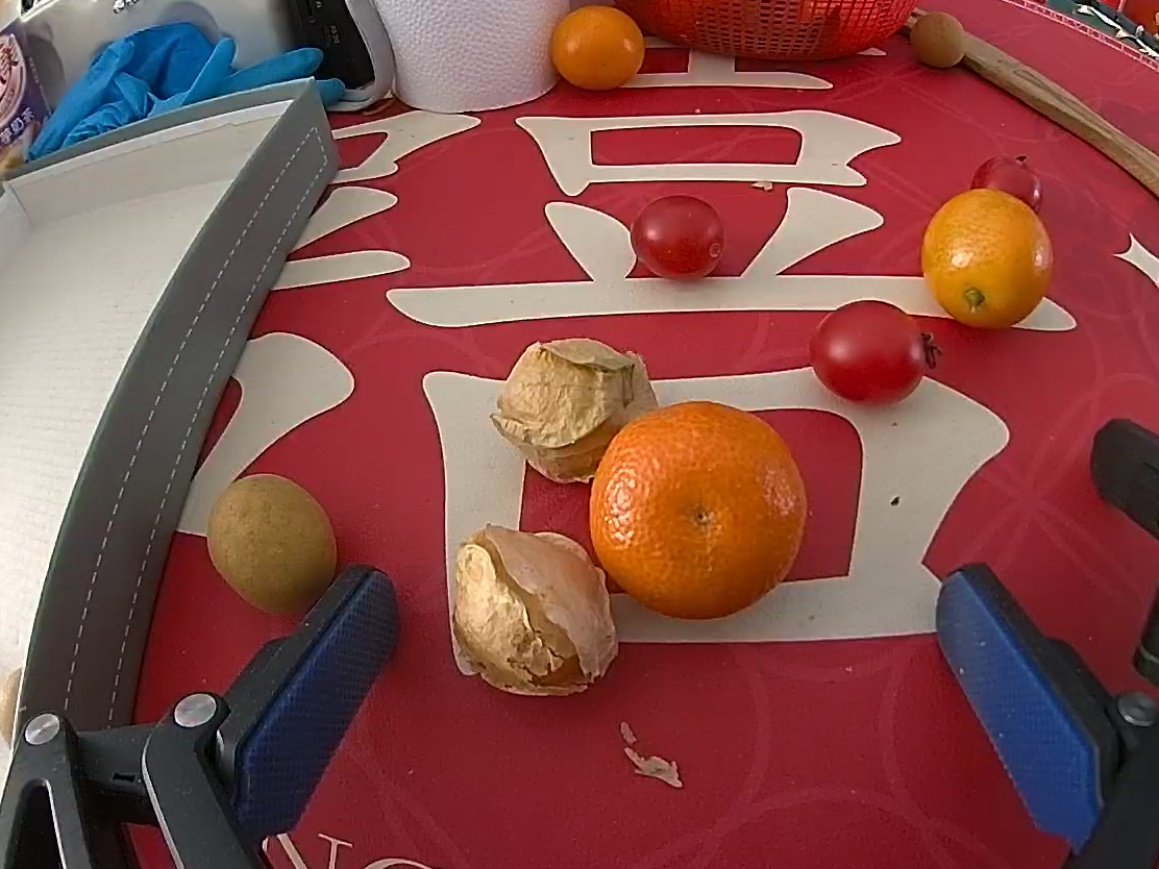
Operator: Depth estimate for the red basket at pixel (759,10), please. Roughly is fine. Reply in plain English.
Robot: Looking through the camera, the red basket at pixel (759,10) is about 8 inches away.
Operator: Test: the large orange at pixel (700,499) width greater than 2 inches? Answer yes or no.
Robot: no
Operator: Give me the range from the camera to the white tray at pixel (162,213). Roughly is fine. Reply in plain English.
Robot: The distance between the camera and the white tray at pixel (162,213) comes out to 7 inches.
